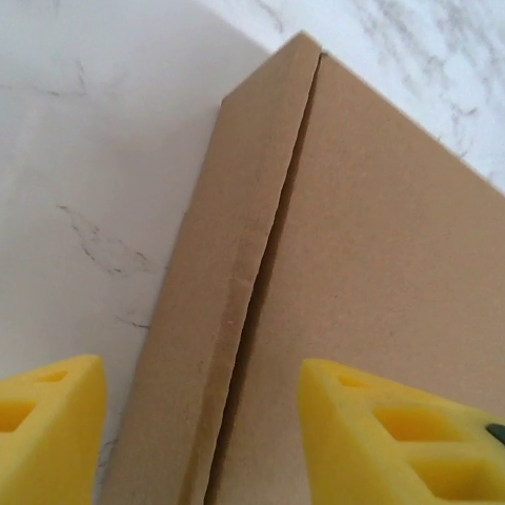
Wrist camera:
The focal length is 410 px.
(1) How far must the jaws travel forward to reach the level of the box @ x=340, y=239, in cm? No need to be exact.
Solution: 4 centimeters
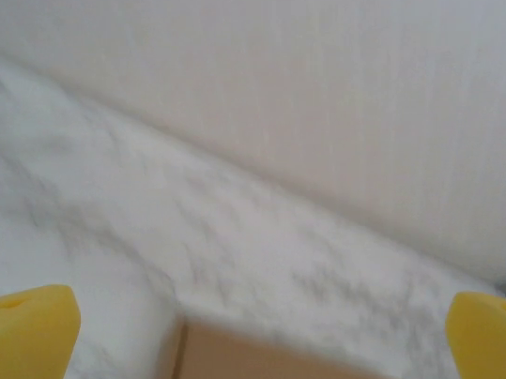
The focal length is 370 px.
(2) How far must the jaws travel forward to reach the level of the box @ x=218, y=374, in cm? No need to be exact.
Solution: 13 centimeters
